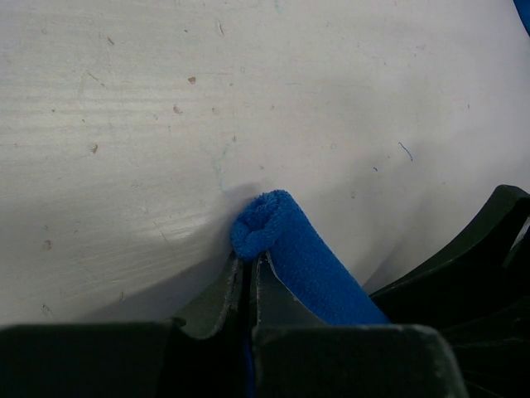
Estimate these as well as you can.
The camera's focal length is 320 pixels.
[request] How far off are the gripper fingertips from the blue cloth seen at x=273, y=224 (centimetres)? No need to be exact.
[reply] 2 centimetres.
